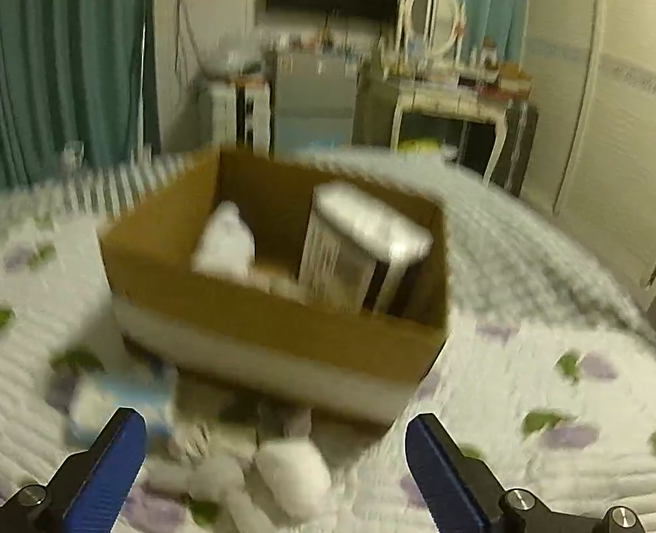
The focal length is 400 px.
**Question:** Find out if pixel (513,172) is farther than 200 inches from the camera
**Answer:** no

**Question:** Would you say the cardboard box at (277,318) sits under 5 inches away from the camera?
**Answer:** no

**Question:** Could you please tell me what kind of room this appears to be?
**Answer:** It looks like a bedroom.

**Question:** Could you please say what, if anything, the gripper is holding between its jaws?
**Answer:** Nothing appears to be held.

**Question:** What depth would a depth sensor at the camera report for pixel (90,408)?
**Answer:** 8.6 inches

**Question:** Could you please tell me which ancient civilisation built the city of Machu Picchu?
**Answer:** Machu Picchu was built by the Inca civilisation.

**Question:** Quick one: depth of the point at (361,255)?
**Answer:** 10.1 inches

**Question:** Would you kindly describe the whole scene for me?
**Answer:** An open box with a white object and a white carton-like item inside is tilted above a quilted, floral-patterned bed cover, with a soft white toy-like item and a light blue and white item nearby. In the background there are green curtains, a small grey fridge-like cabinet and a cream dressing table with a mirror. The image is somewhat blurry.

